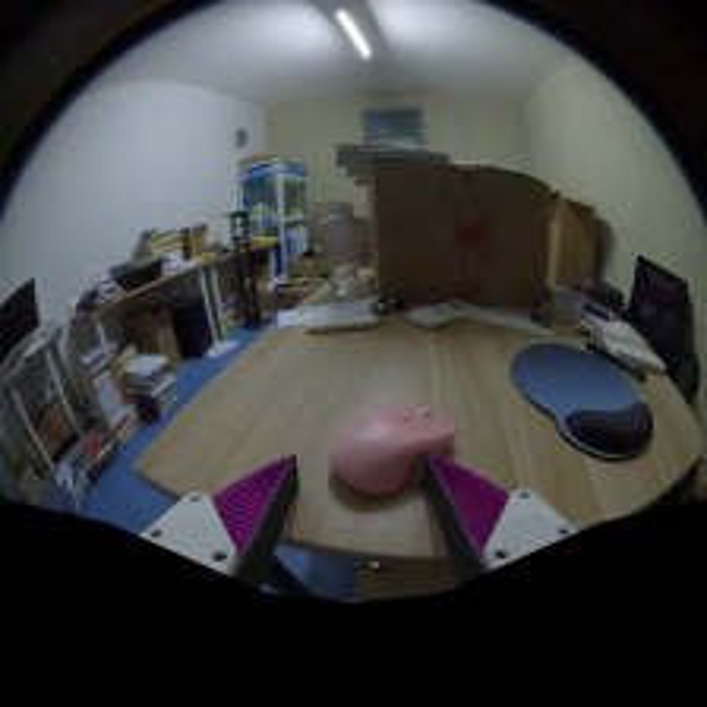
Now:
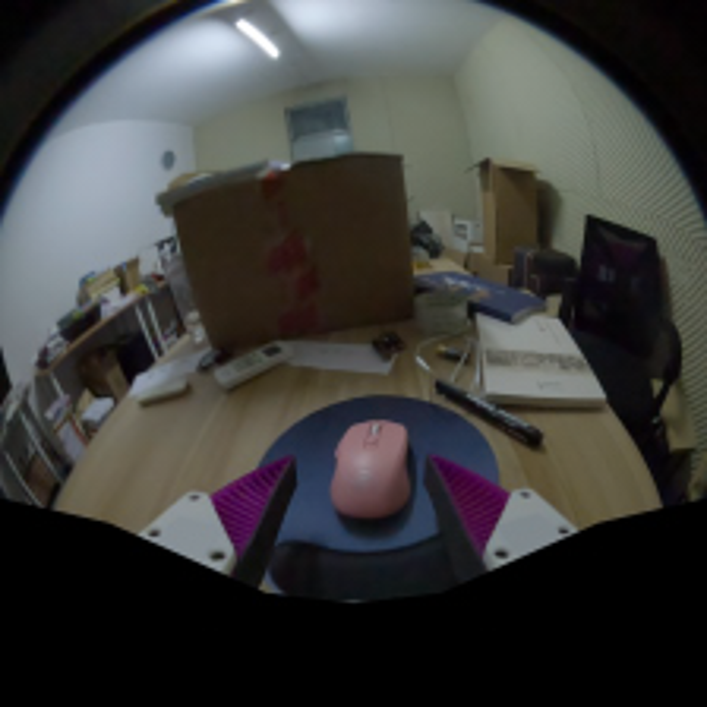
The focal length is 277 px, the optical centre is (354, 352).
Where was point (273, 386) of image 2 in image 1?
[474, 331]
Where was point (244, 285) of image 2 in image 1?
[432, 248]
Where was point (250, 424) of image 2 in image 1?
[479, 352]
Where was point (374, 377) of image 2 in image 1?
[546, 335]
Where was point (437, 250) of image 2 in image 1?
hidden
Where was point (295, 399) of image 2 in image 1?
[501, 340]
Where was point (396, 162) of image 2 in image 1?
[548, 189]
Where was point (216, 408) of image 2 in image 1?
[430, 340]
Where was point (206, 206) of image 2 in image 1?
[410, 171]
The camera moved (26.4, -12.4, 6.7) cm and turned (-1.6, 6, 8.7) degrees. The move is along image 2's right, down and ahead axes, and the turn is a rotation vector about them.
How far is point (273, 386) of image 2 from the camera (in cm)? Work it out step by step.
Same point in image 1: (474, 331)
Lens distortion: too large to triangulate
Depth ≈ 38.4 cm
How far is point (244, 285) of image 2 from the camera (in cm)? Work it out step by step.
Same point in image 1: (432, 248)
Lens distortion: too large to triangulate
Depth ≈ 45.5 cm
